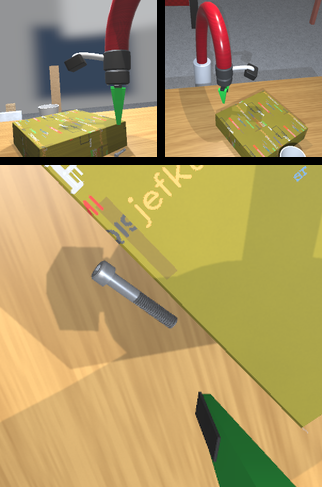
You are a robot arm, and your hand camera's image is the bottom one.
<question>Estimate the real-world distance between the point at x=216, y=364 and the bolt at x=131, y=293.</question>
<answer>Approximately 0.055 metres</answer>
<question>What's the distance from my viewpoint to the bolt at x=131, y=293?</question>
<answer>Approximately 0.218 metres</answer>
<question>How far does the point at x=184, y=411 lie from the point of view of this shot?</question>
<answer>Approximately 0.256 metres</answer>
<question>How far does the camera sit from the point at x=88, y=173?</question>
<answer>Approximately 0.139 metres</answer>
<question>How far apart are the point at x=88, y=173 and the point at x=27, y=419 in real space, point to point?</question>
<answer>Approximately 0.144 metres</answer>
